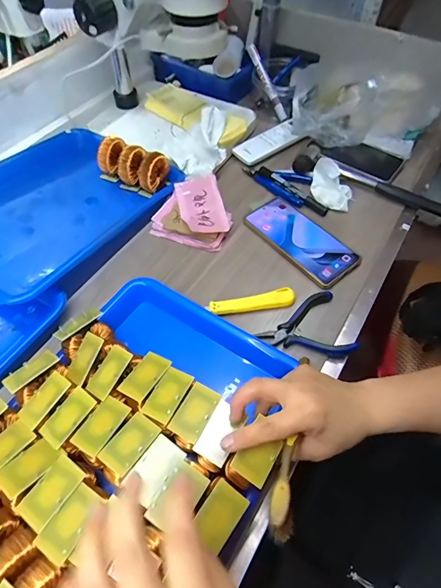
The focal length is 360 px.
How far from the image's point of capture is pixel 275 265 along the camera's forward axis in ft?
1.674

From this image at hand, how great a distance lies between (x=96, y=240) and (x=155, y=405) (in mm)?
281

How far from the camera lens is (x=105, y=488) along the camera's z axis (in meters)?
0.323

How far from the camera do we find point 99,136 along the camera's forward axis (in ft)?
2.037

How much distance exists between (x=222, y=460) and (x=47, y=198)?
45.5 cm

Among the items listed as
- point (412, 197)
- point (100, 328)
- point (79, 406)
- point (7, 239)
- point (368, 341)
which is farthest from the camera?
point (368, 341)

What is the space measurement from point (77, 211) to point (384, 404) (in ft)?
1.566

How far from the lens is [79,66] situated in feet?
1.904

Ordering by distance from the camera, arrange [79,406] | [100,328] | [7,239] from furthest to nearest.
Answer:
[7,239] → [100,328] → [79,406]

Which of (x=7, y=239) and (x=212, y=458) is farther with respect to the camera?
(x=7, y=239)

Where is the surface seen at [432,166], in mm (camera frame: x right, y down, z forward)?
(420, -251, 714)

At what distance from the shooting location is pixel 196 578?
0.177m

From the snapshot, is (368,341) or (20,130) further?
(368,341)

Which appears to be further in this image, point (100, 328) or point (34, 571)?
point (100, 328)

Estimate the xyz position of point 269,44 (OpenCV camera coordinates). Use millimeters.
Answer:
(97, -488, 708)

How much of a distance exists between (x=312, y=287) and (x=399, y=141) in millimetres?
358

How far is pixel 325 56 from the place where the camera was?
0.681 meters

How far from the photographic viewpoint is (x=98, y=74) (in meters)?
0.605

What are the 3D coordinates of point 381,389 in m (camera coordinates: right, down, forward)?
(0.150, 0.089, 0.337)

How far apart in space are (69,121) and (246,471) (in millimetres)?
621

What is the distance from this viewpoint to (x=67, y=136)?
0.619 metres

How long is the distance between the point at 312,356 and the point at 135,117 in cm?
51.1

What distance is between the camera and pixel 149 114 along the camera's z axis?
64.5 centimetres
